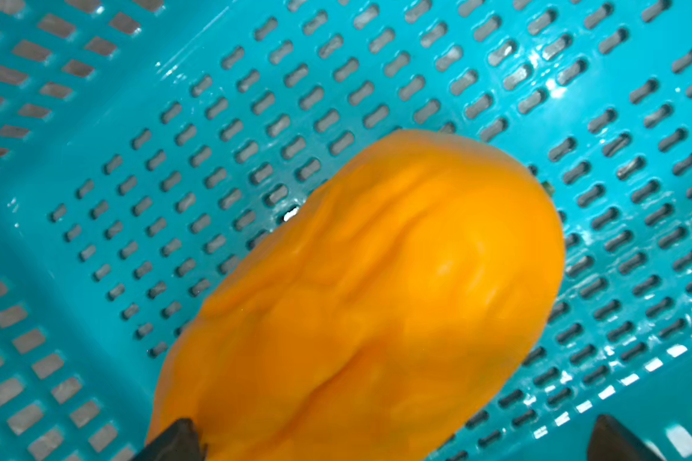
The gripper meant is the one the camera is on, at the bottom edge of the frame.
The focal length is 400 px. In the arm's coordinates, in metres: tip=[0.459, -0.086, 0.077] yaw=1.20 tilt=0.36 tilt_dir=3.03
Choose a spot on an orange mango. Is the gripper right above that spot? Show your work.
Orange mango: at (363, 343)
Going straight down, the gripper lands at: (397, 437)
Gap right in the picture: about -0.007 m
Gap up in the picture: about 0.024 m
Picture right, in the arm's axes = (cos(yaw), sin(yaw)) = (cos(1.20), sin(1.20)) = (0.362, 0.932)
Picture up, in the arm's axes = (-sin(yaw), cos(yaw)) = (-0.932, 0.362)
Move = gap right * picture right + gap up * picture up = -0.007 * (0.362, 0.932) + 0.024 * (-0.932, 0.362) = (-0.025, 0.002) m
Target = tip + move = (0.459, -0.086) + (-0.025, 0.002) = (0.434, -0.084) m
Length of the move = sqrt((-0.025)^2 + 0.002^2) = 0.025 m
Lined up (within 0.02 m)? 0.025 >= 0.02, so no
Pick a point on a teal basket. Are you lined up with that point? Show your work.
Teal basket: at (20, 15)
Going straight down, the gripper lands at: (397, 437)
Gap right in the picture: about -0.100 m
Gap up in the picture: about 0.097 m
Picture right, in the arm's axes = (cos(yaw), sin(yaw)) = (cos(1.20), sin(1.20)) = (0.362, 0.932)
Picture up, in the arm's axes = (-sin(yaw), cos(yaw)) = (-0.932, 0.362)
Move = gap right * picture right + gap up * picture up = -0.100 * (0.362, 0.932) + 0.097 * (-0.932, 0.362) = (-0.127, -0.058) m
Target = tip + move = (0.459, -0.086) + (-0.127, -0.058) = (0.332, -0.144) m
Length of the move = sqrt((-0.127)^2 + (-0.058)^2) = 0.140 m
Lined up (within 0.02 m)? 0.140 >= 0.02, so no
